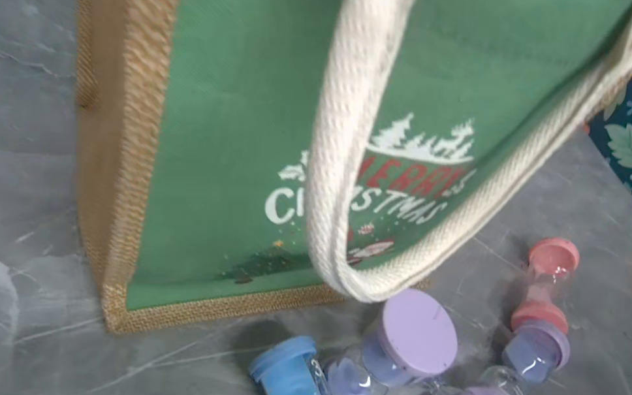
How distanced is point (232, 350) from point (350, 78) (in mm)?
203

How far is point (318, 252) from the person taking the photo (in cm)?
15.4

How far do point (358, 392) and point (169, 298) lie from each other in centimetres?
12.8

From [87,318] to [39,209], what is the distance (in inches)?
3.11

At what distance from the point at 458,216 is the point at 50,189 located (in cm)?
25.8

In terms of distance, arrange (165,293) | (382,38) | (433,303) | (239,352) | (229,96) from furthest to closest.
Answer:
(239,352)
(165,293)
(433,303)
(229,96)
(382,38)

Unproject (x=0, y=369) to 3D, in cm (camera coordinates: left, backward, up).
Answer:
(16.6, -21.8, -8.5)

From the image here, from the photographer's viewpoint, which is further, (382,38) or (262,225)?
(262,225)

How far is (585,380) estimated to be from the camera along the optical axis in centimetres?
38.1

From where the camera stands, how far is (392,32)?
4.76 inches

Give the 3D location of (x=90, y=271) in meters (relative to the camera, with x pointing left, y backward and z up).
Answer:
(0.141, -0.268, -0.044)

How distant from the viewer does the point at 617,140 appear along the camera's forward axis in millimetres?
703

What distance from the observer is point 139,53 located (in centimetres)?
13.0

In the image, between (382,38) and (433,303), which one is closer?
(382,38)

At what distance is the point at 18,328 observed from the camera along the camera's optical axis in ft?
0.77

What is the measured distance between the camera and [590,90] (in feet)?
0.64

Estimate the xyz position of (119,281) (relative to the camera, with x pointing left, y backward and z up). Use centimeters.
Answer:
(10.3, -22.5, -4.2)

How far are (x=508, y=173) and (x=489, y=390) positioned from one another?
0.500ft

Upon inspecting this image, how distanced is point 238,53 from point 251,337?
19.1cm

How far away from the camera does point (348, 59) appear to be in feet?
0.40

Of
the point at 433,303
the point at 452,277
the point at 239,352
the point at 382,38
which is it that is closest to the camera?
the point at 382,38

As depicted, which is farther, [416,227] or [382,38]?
[416,227]

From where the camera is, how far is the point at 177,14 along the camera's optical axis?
12.7 cm
